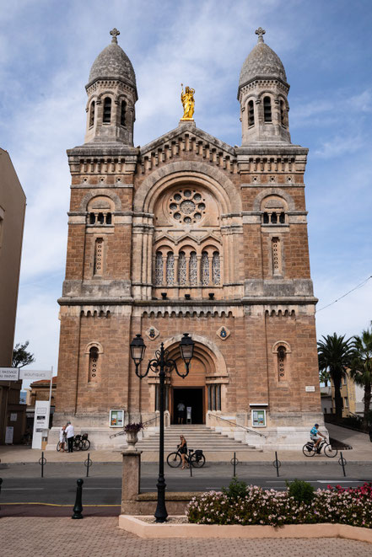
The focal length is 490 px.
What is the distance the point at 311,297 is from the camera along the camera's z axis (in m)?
29.3

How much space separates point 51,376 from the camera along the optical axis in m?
30.8

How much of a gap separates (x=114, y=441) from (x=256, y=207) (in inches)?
649

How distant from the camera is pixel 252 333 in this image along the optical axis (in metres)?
28.9

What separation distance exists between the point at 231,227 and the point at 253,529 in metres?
22.6

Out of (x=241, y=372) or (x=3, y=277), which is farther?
(x=3, y=277)

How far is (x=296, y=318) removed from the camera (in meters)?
29.2

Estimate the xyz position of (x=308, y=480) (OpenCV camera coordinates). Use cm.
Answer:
(430, 712, 1731)

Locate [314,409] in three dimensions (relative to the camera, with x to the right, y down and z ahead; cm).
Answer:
(727, 747, 2792)

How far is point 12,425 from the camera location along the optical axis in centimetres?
3556

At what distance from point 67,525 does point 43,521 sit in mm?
800

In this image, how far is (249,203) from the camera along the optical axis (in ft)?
102

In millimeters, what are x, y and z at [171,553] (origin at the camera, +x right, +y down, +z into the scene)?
(-273, 5238, 9375)

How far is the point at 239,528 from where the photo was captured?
10484mm

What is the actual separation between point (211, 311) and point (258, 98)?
15.3 m

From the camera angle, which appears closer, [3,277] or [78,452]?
[78,452]

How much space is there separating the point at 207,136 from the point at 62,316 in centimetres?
1506

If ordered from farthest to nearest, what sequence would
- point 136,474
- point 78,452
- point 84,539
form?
1. point 78,452
2. point 136,474
3. point 84,539

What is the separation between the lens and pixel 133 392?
28.4 m

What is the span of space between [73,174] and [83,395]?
14.0m

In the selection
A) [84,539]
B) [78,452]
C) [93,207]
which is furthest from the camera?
[93,207]

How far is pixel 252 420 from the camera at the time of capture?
90.4 ft
